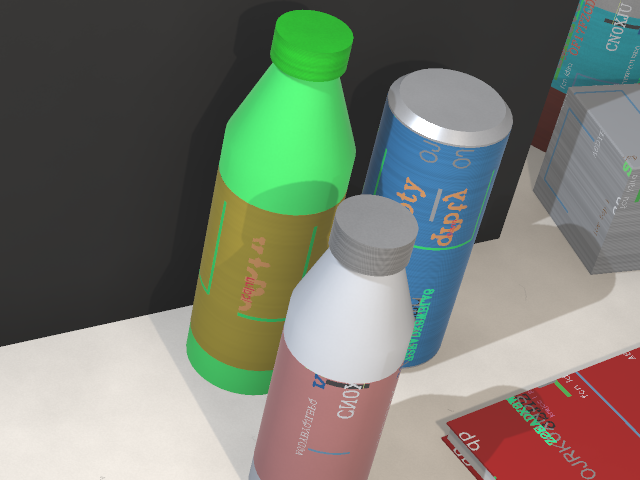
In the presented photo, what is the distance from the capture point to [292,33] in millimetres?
579

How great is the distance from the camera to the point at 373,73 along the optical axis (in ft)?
2.185

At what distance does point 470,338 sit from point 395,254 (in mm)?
198

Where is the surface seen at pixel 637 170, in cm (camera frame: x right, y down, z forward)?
(15.3, -3.3, 73.8)

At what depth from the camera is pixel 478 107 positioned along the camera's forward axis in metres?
0.631

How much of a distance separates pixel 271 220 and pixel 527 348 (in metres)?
0.178

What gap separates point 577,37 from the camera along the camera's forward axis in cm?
81.3

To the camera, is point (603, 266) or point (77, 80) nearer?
point (77, 80)

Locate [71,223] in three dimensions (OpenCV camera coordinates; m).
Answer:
(-0.103, -0.007, 0.636)

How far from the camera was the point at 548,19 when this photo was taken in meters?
0.699

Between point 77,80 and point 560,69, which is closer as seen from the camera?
point 77,80

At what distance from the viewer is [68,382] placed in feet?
2.147

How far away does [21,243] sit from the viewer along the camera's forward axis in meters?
0.630

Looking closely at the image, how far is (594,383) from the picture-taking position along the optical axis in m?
0.701

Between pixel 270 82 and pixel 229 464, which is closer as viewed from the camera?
pixel 270 82

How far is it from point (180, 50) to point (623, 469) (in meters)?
0.260

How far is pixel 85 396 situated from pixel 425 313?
0.496 feet
